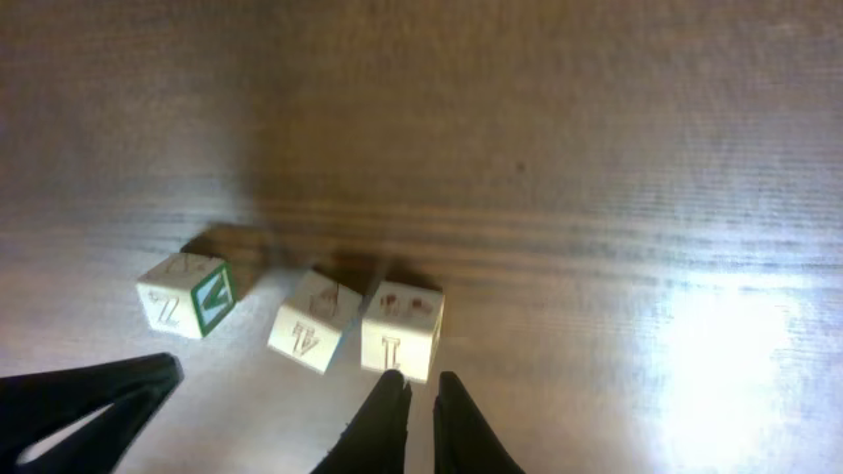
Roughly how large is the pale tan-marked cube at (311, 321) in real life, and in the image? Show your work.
Real size ~ 3.9 cm
Endpoints: (292, 357), (333, 282)
Size in the image = sqrt((333 - 292)**2 + (357 - 282)**2) = 85 px
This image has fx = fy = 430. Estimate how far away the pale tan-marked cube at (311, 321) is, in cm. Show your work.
Depth = focal length * real size / size in the image = 430 * 3.9 / 85 = 19.7 cm
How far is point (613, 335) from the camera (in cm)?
18.8
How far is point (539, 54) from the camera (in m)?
0.15
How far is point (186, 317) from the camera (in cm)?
20.3
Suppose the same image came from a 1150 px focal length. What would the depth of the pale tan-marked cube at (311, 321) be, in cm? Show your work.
Depth = focal length * real size / size in the image = 1150 * 3.9 / 85 = 52.8 cm
